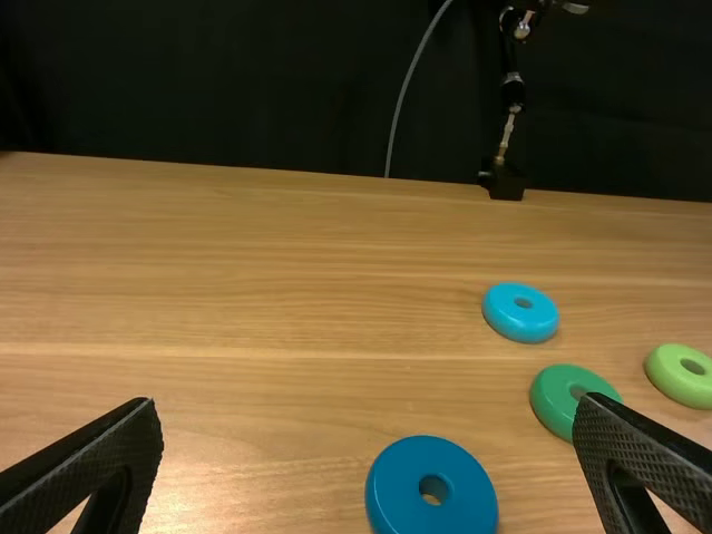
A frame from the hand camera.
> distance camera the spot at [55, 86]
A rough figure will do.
Around 60 cm.
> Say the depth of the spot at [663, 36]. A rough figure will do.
Estimated at 63 cm.
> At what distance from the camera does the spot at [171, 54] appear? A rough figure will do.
It's roughly 59 cm from the lens.
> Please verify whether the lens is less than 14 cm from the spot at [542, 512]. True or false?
false
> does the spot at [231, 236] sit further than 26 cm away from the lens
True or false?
true
